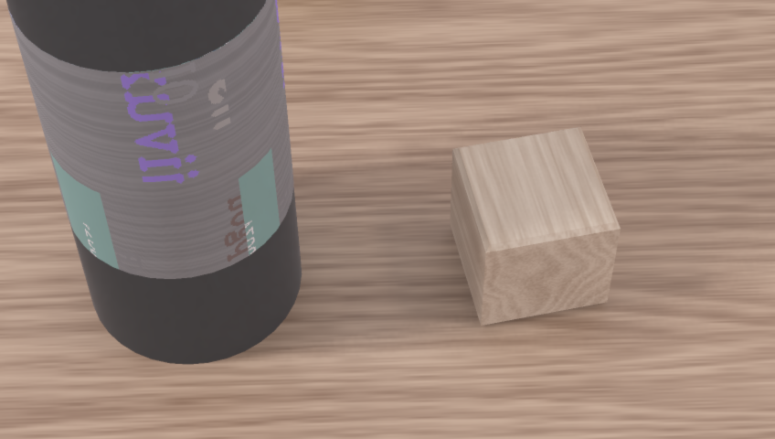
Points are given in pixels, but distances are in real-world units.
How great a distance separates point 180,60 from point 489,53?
0.180 m

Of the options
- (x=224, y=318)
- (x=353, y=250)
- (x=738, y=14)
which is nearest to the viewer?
(x=224, y=318)

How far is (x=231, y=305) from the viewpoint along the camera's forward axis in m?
0.397

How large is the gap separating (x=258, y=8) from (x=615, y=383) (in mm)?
148

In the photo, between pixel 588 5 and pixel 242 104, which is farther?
pixel 588 5

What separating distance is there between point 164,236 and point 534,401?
0.110 metres

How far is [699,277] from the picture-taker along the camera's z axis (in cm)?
42.9

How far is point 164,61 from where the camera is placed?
321 mm

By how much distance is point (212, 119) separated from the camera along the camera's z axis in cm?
34.1

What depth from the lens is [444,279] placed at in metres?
0.430

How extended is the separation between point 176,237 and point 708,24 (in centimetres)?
20.9

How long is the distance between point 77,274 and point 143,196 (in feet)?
0.280

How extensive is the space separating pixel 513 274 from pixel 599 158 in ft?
0.232

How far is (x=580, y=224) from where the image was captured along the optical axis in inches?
15.56

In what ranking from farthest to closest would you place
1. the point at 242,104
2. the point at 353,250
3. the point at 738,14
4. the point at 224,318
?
the point at 738,14 → the point at 353,250 → the point at 224,318 → the point at 242,104

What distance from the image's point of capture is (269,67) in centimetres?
34.9

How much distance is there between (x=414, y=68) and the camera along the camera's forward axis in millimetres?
480

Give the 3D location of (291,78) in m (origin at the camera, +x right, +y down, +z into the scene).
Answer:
(-0.030, -0.045, 0.478)

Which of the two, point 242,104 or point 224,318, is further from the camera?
point 224,318

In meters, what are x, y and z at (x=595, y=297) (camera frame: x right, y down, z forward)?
(0.058, 0.022, 0.419)

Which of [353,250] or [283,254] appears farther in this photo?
[353,250]

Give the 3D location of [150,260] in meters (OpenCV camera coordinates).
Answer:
(-0.059, 0.010, 0.375)

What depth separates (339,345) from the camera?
16.39 inches
